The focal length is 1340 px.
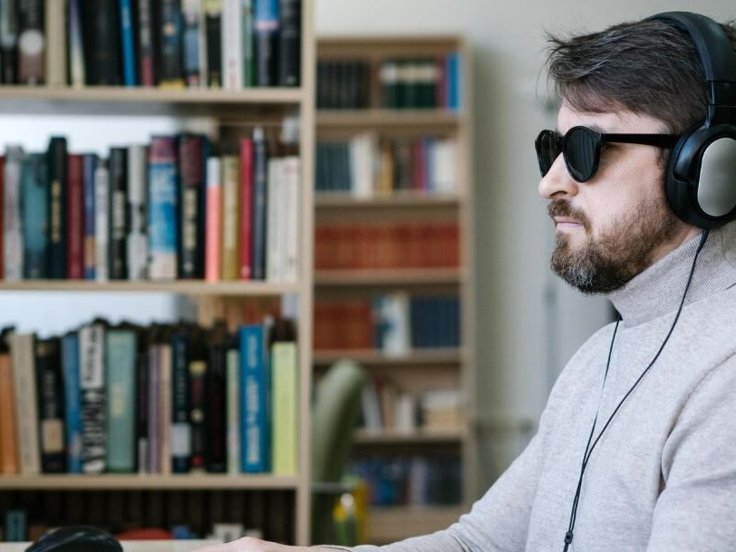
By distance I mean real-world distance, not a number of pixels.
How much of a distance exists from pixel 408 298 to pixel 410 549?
14.4 feet

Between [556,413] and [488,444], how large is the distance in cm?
471

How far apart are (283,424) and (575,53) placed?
1349 millimetres

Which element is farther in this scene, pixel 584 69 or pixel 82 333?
pixel 82 333

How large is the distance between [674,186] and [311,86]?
4.37ft

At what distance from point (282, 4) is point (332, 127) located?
10.7 ft

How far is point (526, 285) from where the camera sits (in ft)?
20.5

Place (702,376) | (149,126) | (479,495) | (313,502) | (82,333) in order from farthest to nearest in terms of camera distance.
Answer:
(479,495) → (149,126) → (313,502) → (82,333) → (702,376)

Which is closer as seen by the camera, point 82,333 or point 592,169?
point 592,169

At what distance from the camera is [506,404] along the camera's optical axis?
6.23m

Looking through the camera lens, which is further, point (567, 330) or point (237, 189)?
point (567, 330)

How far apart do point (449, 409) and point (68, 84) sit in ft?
11.8

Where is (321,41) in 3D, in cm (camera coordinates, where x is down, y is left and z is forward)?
(-100, 20, 579)

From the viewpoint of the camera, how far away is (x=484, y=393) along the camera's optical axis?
623cm

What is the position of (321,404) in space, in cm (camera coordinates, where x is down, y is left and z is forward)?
(33, 12, 344)

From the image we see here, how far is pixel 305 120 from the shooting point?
2.58 meters

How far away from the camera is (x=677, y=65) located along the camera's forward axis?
136 centimetres

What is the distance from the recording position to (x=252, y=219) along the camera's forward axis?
2.62m

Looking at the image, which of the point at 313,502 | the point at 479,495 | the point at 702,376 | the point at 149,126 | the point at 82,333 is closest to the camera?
the point at 702,376

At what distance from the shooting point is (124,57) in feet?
8.52

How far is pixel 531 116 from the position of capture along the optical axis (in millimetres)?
6200

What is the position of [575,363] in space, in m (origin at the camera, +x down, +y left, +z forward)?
(0.10, -0.24, 1.56)

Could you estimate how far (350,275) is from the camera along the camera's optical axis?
19.1ft
